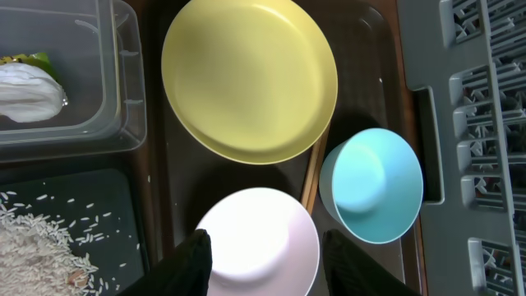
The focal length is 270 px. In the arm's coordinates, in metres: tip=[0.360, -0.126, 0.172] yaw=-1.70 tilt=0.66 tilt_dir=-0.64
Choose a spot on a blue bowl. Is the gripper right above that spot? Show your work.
Blue bowl: pixel (371, 181)
Spot straight below the gripper: (199, 200)
Offset right in the picture: about 0.204 m
Offset up in the picture: about 0.020 m
Picture right, in the arm's axes = (cos(yaw), sin(yaw)) = (cos(-1.70), sin(-1.70)) = (-0.129, -0.992)
Picture up, in the arm's axes = (-sin(yaw), cos(yaw)) = (0.992, -0.129)
Move = offset right * picture right + offset up * picture up = 0.204 * (-0.129, -0.992) + 0.020 * (0.992, -0.129) = (-0.006, -0.205) m
Goal = tip + move = (0.360, -0.126) + (-0.006, -0.205) = (0.354, -0.331) m
Length of the move = sqrt((-0.006)^2 + (-0.205)^2) = 0.205 m
Lined up (within 0.02 m)? 0.205 >= 0.02, so no
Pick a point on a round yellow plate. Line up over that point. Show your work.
Round yellow plate: pixel (251, 80)
Spot straight below the gripper: (199, 200)
Offset right in the picture: about 0.049 m
Offset up in the picture: about 0.125 m
Picture right, in the arm's axes = (cos(yaw), sin(yaw)) = (cos(-1.70), sin(-1.70)) = (-0.129, -0.992)
Picture up, in the arm's axes = (-sin(yaw), cos(yaw)) = (0.992, -0.129)
Move = offset right * picture right + offset up * picture up = 0.049 * (-0.129, -0.992) + 0.125 * (0.992, -0.129) = (0.118, -0.065) m
Goal = tip + move = (0.360, -0.126) + (0.118, -0.065) = (0.478, -0.191) m
Length of the move = sqrt(0.118^2 + (-0.065)^2) = 0.135 m
Lined up before the move (within 0.02 m)? 0.135 >= 0.02, so no
